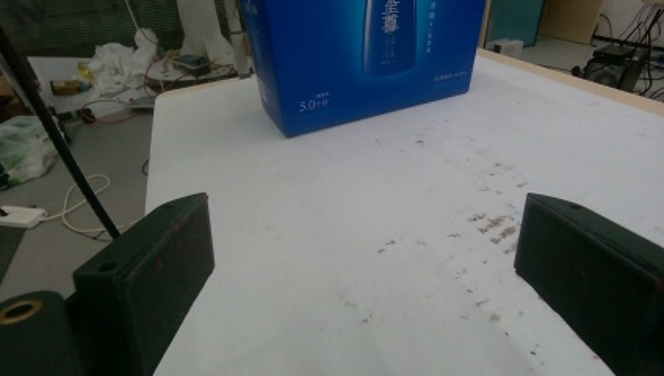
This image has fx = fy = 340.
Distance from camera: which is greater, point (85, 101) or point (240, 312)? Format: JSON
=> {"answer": "point (85, 101)"}
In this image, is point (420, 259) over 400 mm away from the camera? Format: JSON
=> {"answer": false}
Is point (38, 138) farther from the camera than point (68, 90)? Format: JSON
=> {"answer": false}
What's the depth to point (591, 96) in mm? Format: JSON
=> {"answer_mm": 386}
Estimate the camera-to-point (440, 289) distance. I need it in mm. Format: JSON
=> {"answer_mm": 212}
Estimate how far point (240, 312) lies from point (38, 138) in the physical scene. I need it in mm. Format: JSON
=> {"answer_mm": 2194}
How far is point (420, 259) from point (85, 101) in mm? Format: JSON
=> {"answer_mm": 2724}
